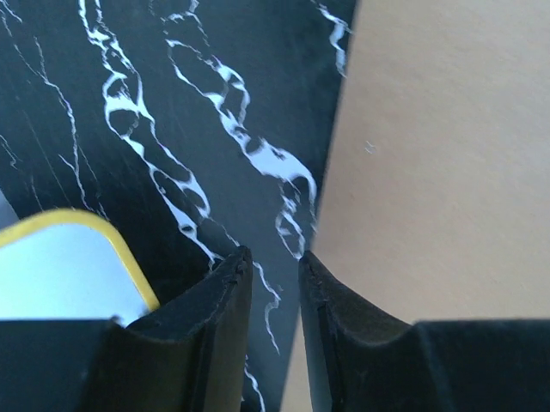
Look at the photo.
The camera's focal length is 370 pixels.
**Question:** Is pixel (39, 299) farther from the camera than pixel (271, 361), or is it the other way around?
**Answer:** pixel (271, 361)

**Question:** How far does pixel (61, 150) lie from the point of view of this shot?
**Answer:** 7.8 in

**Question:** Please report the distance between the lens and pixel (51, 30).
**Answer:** 6.7 in

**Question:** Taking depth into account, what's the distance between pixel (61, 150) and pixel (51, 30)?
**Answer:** 2.3 in

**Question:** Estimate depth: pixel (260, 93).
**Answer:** 6.0 in

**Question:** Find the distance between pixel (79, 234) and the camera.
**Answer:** 6.3 in

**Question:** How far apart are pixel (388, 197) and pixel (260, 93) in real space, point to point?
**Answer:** 2.7 in

